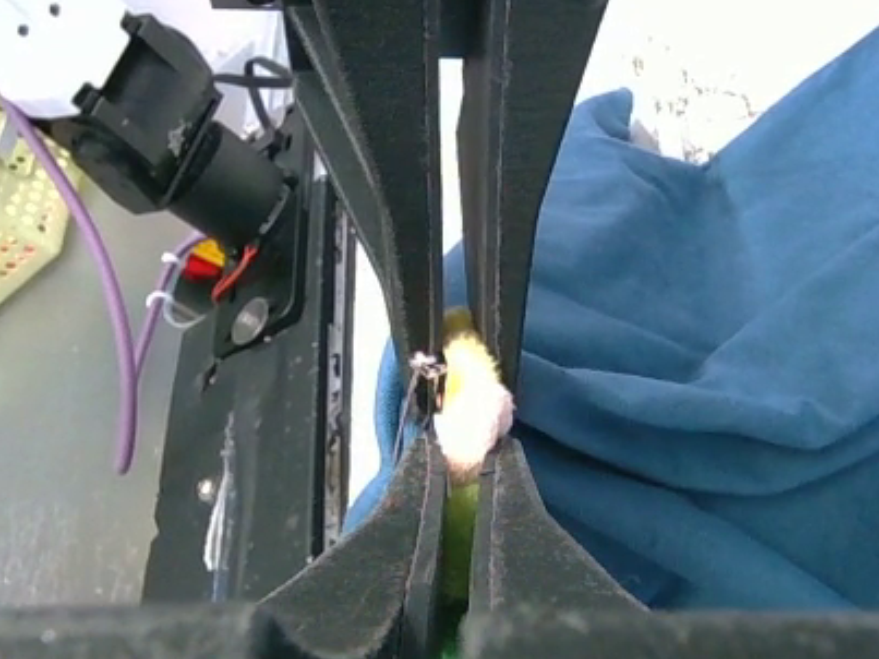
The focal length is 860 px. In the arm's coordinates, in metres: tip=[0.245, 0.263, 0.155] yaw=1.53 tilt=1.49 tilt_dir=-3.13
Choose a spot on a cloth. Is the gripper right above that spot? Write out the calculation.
Cloth: pixel (869, 361)
Spot straight below the gripper: (477, 458)
Error right in the picture: about 0.052 m
Error up in the picture: about 0.058 m
Picture right, in the arm's axes = (cos(yaw), sin(yaw)) = (cos(1.53), sin(1.53)) = (0.041, 0.999)
Picture up, in the arm's axes = (-sin(yaw), cos(yaw)) = (-0.999, 0.041)
Move = error right * picture right + error up * picture up = 0.052 * (0.041, 0.999) + 0.058 * (-0.999, 0.041) = (-0.056, 0.054) m
New position = tip + move = (0.245, 0.263) + (-0.056, 0.054) = (0.189, 0.317) m
Length of the move = sqrt((-0.056)^2 + 0.054^2) = 0.078 m
Lined up (within 0.02 m)? 0.078 >= 0.02, so no
